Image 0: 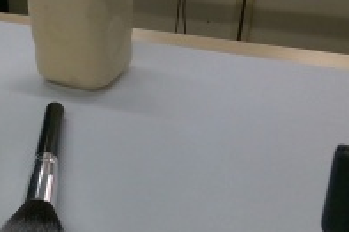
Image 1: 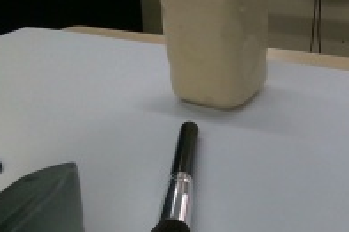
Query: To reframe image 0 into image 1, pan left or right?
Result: left
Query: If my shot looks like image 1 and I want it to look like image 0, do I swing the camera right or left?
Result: right
